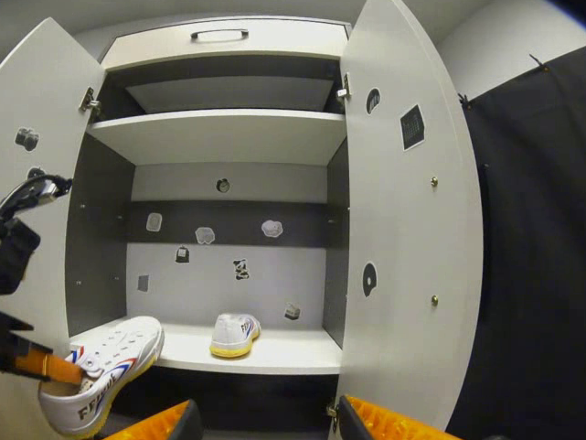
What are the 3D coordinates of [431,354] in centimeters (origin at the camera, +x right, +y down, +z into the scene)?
(10.7, 10.8, 17.9)

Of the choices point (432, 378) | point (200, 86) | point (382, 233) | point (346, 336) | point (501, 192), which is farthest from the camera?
point (501, 192)

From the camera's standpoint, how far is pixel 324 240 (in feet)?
2.258

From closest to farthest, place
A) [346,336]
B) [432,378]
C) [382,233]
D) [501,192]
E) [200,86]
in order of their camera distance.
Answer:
[432,378] < [382,233] < [346,336] < [200,86] < [501,192]

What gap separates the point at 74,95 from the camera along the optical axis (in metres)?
0.346

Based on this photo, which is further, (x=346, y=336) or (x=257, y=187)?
(x=257, y=187)

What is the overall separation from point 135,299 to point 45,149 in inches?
18.62

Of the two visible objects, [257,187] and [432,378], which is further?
[257,187]

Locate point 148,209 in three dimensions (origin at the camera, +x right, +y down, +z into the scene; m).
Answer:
(-0.354, -0.039, 0.662)

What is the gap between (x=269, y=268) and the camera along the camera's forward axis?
664 mm

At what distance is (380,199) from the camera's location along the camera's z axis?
0.312m

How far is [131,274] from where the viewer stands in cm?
62.7

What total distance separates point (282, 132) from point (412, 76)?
334 millimetres

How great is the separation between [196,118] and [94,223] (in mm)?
305

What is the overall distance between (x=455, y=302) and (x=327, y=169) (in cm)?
58.3

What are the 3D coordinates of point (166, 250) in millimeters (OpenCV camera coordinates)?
(-301, 75, 649)

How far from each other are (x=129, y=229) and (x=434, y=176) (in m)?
0.679

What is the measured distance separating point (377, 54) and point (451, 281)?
310mm

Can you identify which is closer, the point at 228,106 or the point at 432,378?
the point at 432,378

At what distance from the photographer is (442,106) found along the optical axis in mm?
187

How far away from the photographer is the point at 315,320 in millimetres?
652

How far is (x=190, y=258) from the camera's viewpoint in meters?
0.651

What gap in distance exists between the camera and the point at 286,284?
66.1cm
